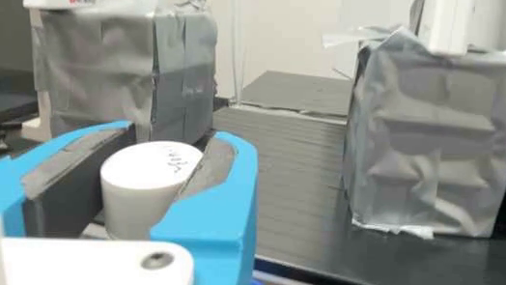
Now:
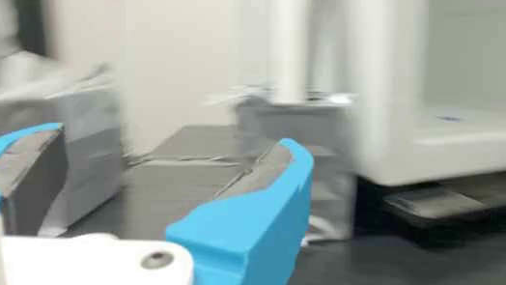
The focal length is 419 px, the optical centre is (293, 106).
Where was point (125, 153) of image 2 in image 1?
[218, 91]
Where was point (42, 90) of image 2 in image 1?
[140, 6]
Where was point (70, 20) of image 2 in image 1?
out of view
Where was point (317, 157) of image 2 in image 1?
[469, 130]
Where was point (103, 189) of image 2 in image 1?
[193, 130]
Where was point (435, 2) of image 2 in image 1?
out of view
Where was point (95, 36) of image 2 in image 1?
out of view
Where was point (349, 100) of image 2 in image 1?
out of view
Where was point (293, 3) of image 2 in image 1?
out of view
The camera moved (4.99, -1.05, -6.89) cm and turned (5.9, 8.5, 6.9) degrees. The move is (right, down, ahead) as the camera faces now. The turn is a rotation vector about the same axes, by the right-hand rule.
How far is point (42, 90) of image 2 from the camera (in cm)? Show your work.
In image 1: (140, 6)
Lens distortion: small
Corrected for the turn = (140, 6) rotated by (-5.9, -8.5, -6.9) degrees = (59, 69)
Shift in y = 69 − 90 = -21 px
Pixels from centre = 69 − 106 = -37 px
Depth = (focal length × move down − pixels from centre × move ahead) ÷ shift = (419 × (-1.05) − (-37) × (-6.89)) ÷ (-21) = (-439.95 − 254.93) ÷ (-21) = -694.88 ÷ (-21) = 33.1 cm
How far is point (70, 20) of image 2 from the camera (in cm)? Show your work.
In image 1: out of view, so can't triangulate
Depth by eye ≈ 120.0 cm
